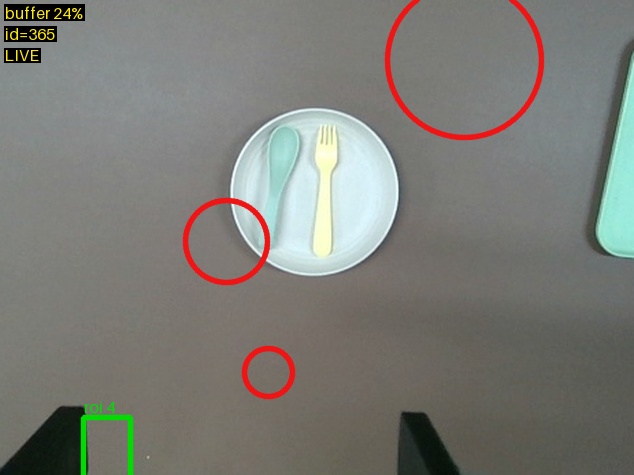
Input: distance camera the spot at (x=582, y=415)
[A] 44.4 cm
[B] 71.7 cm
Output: B
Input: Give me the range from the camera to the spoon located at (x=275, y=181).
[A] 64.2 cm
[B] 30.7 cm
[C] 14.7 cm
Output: A
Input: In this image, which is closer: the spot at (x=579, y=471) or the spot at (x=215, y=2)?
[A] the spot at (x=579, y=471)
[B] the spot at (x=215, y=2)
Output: B
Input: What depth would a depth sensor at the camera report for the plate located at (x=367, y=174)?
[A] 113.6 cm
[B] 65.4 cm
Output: B
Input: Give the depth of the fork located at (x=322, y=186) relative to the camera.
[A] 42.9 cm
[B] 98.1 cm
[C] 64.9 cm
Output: C
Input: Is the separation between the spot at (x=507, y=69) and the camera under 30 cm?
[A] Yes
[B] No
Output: B
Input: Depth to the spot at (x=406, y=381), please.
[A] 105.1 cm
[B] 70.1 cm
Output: B
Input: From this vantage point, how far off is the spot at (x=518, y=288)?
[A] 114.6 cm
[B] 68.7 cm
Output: B
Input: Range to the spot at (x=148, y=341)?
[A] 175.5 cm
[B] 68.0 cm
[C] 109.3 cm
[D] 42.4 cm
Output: B
